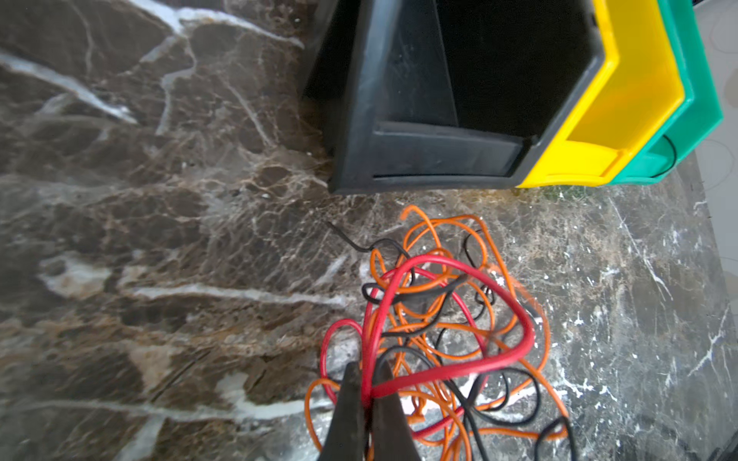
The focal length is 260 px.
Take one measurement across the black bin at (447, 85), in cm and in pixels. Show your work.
True size ~ 13.3 cm
Opposite edges: (306, 97), (580, 97)
Apparent size = 580 - 306 = 274 px
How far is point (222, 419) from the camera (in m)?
0.098
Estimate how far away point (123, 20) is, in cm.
10.1
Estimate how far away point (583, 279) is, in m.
0.233
